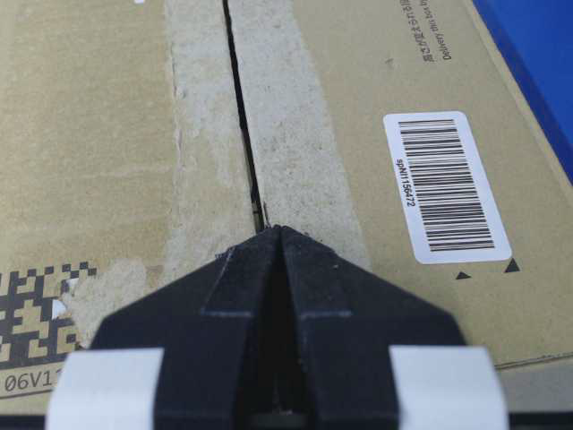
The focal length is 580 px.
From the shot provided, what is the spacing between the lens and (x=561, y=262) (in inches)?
5.95

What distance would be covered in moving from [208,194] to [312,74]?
5.4 cm

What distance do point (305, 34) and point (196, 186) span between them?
0.228ft

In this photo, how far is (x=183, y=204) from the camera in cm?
15.9

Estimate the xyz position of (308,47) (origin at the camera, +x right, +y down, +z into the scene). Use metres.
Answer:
(0.008, -0.057, 0.191)

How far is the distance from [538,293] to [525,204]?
1.04 inches

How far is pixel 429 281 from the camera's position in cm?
14.7

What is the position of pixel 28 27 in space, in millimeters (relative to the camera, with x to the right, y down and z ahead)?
(-88, -68, 201)

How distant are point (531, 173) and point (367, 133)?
0.05 m

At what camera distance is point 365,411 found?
0.08m

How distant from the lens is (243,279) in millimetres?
117

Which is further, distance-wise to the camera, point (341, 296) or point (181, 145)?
point (181, 145)

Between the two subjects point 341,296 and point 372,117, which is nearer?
point 341,296

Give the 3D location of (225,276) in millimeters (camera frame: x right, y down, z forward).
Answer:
(-12, 11, 116)

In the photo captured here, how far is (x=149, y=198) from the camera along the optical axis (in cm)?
16.0

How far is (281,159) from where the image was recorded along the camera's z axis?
16.6 cm

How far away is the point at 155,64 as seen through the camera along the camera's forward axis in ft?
0.62

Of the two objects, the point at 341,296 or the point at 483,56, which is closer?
the point at 341,296

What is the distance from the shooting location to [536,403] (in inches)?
5.38

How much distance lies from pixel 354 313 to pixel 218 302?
0.079ft

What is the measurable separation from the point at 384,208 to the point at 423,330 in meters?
0.07
